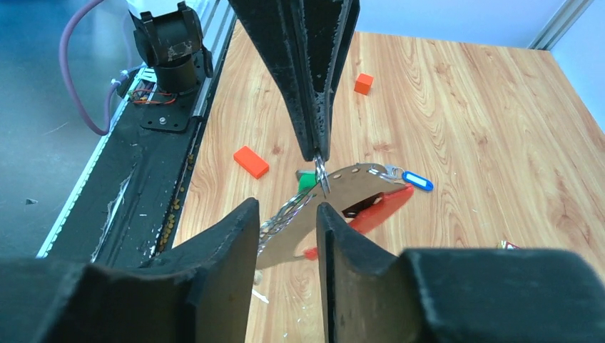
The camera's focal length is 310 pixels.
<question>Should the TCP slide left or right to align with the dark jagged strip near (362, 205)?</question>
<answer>Pretty sure it's right.</answer>
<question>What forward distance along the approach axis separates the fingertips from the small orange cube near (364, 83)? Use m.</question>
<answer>Estimated 0.386 metres.</answer>
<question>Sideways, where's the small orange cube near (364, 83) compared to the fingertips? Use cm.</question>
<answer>Looks like 12.0 centimetres to the right.</answer>
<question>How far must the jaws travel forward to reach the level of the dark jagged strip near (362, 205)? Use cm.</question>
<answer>1.1 centimetres ahead.</answer>
